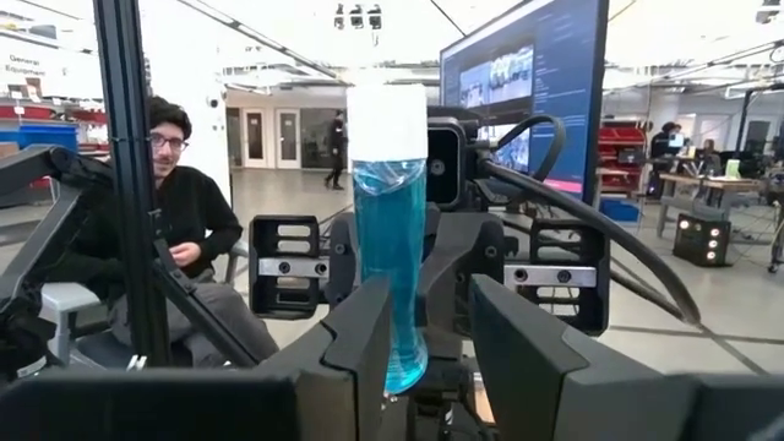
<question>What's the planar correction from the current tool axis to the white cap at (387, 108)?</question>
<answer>Shift 0.012 m left and 0.047 m up.</answer>
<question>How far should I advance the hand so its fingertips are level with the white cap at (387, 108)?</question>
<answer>Close to 0.010 m.</answer>
